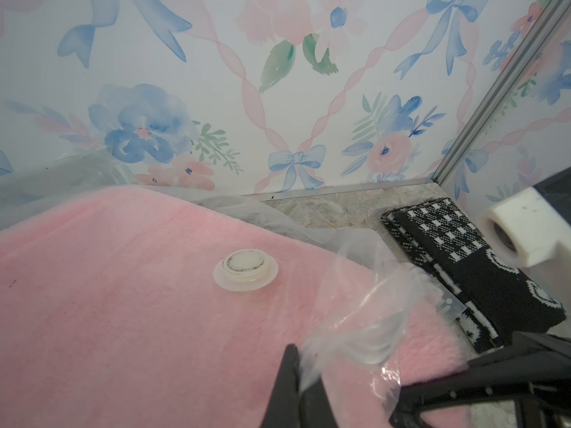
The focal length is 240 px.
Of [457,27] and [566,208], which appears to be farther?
[457,27]

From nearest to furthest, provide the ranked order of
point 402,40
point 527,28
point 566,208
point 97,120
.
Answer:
point 566,208, point 97,120, point 402,40, point 527,28

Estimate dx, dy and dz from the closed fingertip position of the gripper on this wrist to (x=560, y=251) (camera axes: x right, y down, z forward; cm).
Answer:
(11.7, -3.7, 0.5)

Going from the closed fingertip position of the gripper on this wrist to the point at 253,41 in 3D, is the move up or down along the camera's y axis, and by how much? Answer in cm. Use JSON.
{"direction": "up", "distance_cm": 30.9}

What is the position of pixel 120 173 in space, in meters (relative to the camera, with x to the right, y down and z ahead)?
(-0.305, -0.070, 0.466)

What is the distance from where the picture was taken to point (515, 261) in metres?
0.110

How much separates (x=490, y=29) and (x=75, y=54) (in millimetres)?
743

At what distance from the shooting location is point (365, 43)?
0.437 metres

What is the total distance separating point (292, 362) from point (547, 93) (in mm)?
779

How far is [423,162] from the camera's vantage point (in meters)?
0.704

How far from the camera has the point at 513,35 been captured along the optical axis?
0.502 metres

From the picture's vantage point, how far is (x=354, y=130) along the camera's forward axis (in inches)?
22.04

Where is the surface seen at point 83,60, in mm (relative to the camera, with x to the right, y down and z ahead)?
(-276, -198, 350)

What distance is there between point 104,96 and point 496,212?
495 mm

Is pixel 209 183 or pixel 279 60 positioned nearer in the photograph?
pixel 279 60

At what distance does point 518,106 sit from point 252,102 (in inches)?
25.20

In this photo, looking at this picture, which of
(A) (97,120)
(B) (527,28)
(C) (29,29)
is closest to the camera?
(C) (29,29)

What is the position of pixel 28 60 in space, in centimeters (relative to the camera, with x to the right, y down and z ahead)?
(-33.2, -18.8, 33.5)

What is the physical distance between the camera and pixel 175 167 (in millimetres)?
491

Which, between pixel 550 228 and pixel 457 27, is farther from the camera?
pixel 457 27

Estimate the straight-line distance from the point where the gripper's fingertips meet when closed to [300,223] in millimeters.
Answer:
435

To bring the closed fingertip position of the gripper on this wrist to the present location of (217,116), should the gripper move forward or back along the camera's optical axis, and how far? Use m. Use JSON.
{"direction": "forward", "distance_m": 0.356}

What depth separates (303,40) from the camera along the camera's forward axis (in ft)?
1.335

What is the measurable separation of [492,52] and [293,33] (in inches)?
18.72

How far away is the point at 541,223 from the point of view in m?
0.103

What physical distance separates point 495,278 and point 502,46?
481 mm

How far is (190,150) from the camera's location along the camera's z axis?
478mm
